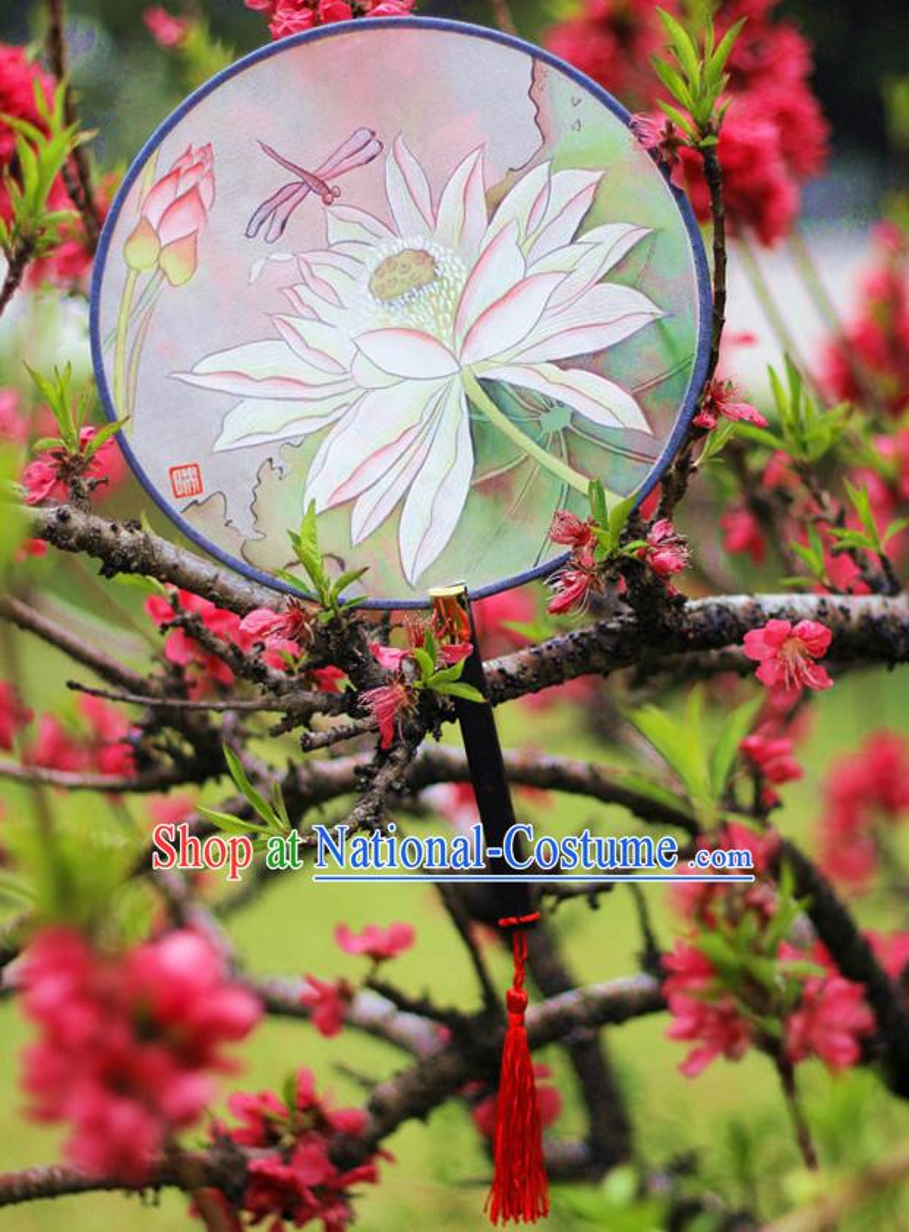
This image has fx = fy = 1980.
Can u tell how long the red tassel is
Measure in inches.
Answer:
5.0 inches
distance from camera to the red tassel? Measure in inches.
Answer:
32.9 inches
